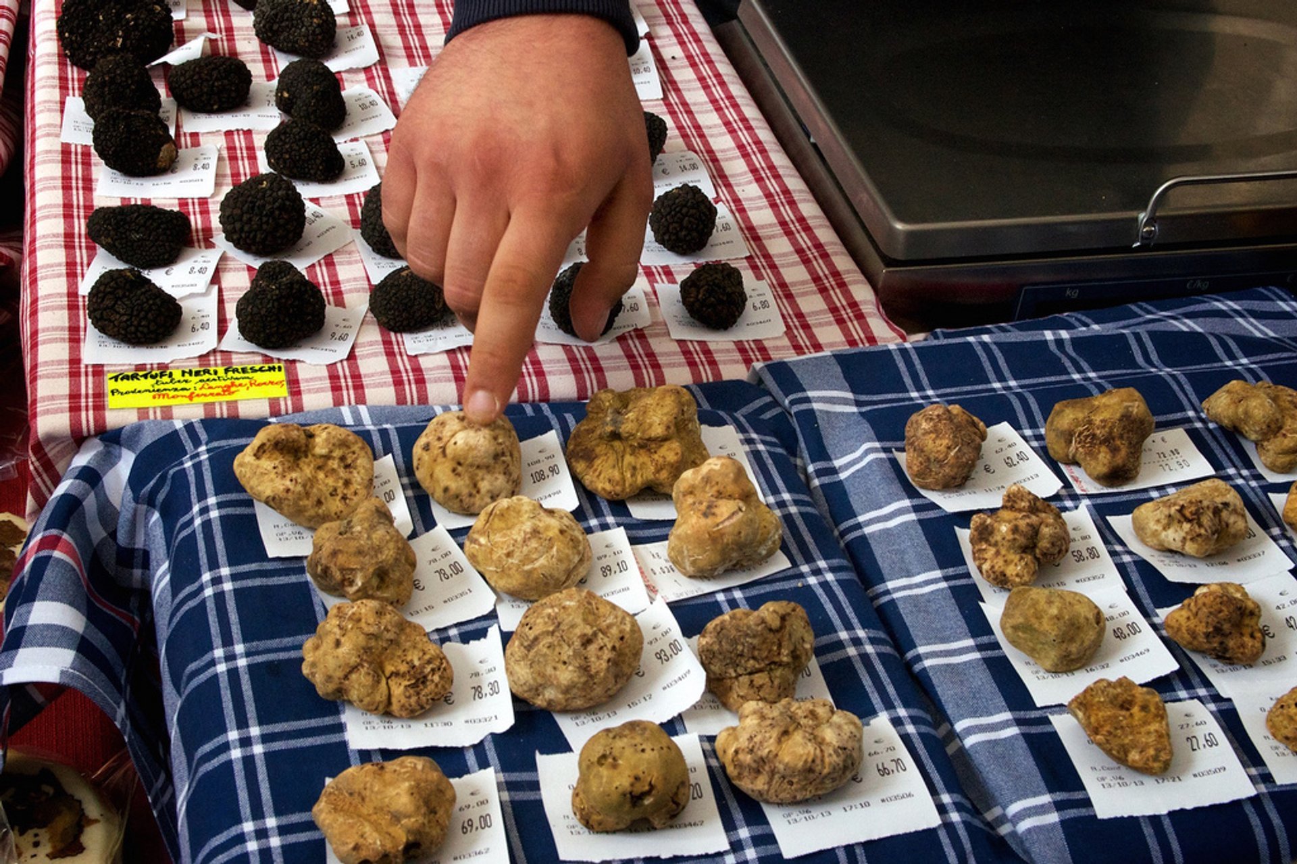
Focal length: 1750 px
How much depth separates the spot at x=239, y=717 from the black truffle near x=139, y=234?
A: 26.9 centimetres
B: 38.3 centimetres
C: 54.6 centimetres
D: 18.8 centimetres
=> D
How much depth separates the spot at x=368, y=571 from the spot at x=898, y=398?
A: 12.7 centimetres
B: 22.4 centimetres
=> A
How much depth separates the white paper price tag near x=1109, y=658 from the spot at x=1002, y=34?
A: 78.0 centimetres
B: 132.2 centimetres
C: 46.1 centimetres
D: 27.2 centimetres
=> D
